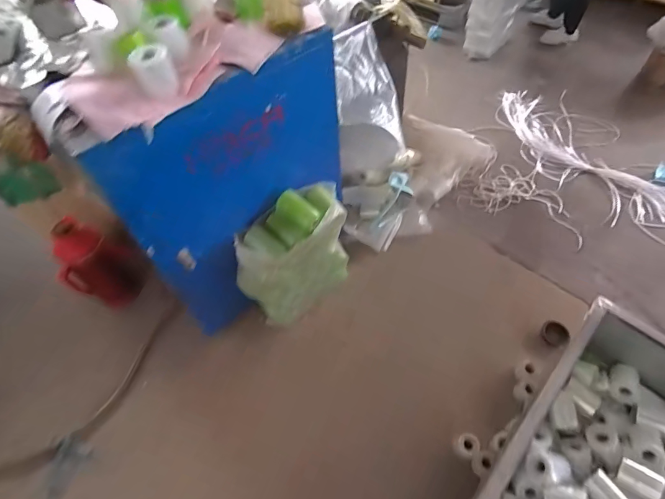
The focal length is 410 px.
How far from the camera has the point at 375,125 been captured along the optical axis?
55.48 inches

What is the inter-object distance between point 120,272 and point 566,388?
4.661 ft

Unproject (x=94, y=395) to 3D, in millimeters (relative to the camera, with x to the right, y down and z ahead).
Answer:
(-712, 431, 1266)

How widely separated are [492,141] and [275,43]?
1233mm

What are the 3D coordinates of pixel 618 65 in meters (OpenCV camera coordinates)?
(1.535, -0.990, 2.091)

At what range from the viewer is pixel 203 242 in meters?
1.173

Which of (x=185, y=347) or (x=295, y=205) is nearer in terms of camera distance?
(x=295, y=205)

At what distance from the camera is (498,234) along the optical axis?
1.633 m

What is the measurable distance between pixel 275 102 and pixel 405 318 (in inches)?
41.64

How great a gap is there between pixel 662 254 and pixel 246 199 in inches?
58.95

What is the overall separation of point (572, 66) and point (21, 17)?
2.450 m

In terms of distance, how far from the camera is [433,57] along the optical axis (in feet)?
6.421

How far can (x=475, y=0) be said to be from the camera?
2.078m

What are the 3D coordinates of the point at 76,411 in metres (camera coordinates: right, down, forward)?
(-0.745, 0.467, 1.236)

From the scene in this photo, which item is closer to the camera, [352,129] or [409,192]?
[352,129]

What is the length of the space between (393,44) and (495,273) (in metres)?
0.971

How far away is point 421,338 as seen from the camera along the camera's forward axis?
168.4 cm

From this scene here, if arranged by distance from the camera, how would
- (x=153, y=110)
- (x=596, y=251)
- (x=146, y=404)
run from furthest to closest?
(x=596, y=251), (x=146, y=404), (x=153, y=110)

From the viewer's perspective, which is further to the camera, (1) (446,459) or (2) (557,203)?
(2) (557,203)

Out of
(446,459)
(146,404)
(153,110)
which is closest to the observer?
(153,110)

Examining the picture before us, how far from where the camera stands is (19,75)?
1.018m

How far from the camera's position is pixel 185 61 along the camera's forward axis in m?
0.864

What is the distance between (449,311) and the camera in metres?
1.657
